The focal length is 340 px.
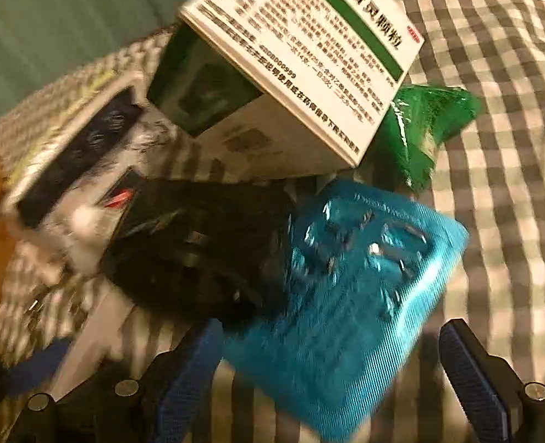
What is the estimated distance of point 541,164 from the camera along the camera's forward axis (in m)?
0.122

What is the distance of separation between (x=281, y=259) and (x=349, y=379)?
51 millimetres

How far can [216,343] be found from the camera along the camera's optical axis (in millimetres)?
109

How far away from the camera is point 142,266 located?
0.120 meters

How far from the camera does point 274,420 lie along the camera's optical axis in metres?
0.119

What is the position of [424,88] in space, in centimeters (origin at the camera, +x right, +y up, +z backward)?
(6.5, 6.0, -13.2)

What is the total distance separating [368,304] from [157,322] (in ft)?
0.345

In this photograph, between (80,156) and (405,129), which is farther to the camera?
(80,156)

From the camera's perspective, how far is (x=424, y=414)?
10.1 centimetres

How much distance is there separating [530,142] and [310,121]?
0.383 feet

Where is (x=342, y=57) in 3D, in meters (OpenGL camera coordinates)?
(0.021, 0.054, -0.101)

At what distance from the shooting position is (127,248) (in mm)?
120

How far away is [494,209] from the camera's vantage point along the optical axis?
0.126m

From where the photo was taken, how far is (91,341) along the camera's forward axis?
167mm

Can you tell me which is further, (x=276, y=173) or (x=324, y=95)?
(x=276, y=173)

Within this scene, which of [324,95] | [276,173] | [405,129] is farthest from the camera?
[276,173]

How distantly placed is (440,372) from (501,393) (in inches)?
1.87

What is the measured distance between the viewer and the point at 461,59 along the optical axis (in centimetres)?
15.6

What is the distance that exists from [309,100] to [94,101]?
0.476 ft

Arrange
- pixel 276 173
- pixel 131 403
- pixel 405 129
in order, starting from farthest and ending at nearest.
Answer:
pixel 276 173
pixel 405 129
pixel 131 403

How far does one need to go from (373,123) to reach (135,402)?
4.34 inches

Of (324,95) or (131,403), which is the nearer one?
(131,403)

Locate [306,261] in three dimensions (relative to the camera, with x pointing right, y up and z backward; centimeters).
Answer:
(1.3, -1.6, -13.5)
